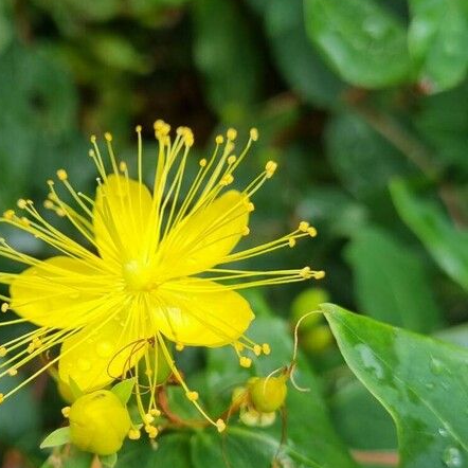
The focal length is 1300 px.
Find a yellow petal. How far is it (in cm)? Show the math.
Position in the image: (200, 312)
Opposite edges: (154, 305), (251, 321)
Size in the image = √((251 − 154)² + (321 − 305)²) = 98 px
Physical size ≈ 1.2 cm
Distance = focal length × physical size ÷ size in the image = 1300 × 1.2 ÷ 98 = 15.9 cm
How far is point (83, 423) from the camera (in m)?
0.140
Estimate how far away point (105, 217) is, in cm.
16.4
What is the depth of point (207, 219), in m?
0.161
